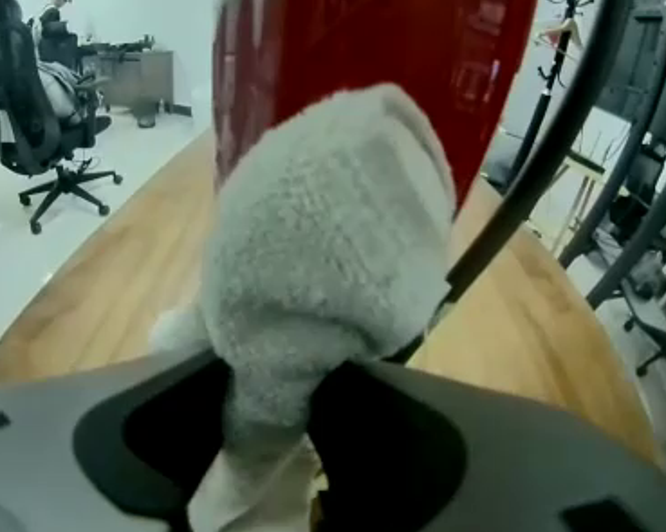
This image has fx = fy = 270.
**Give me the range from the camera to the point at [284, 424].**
10.0 centimeters

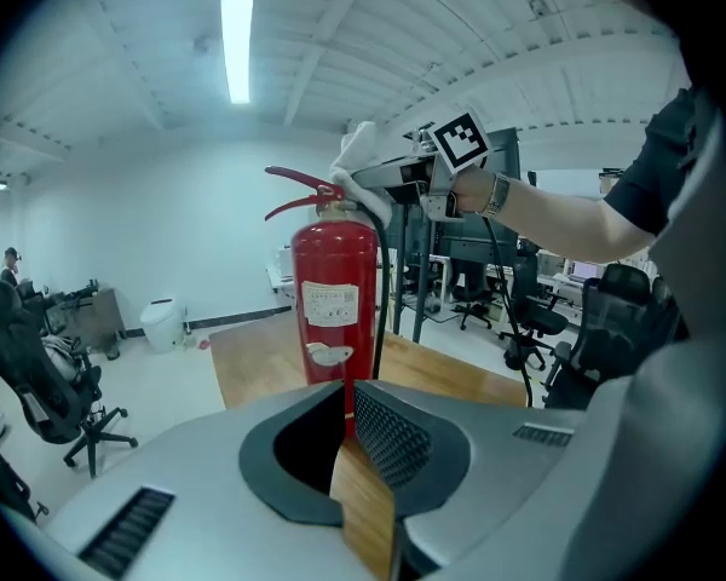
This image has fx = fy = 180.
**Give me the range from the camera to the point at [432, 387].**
44.0 centimeters

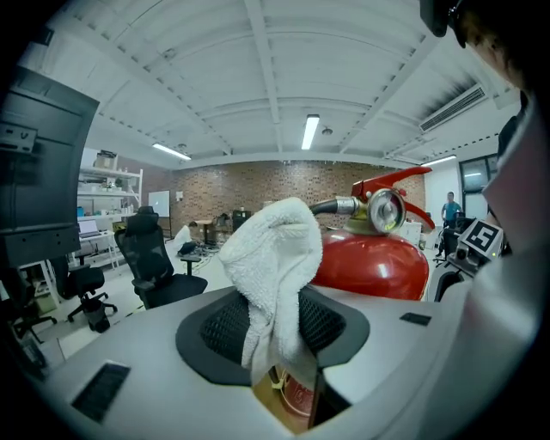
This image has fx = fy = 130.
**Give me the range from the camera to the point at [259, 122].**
234.7 centimeters

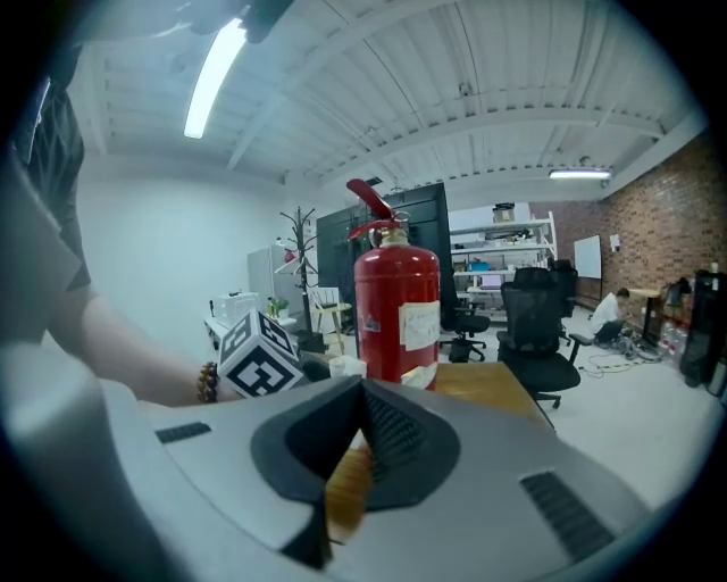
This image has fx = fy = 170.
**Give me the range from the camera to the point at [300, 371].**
16.7 centimeters

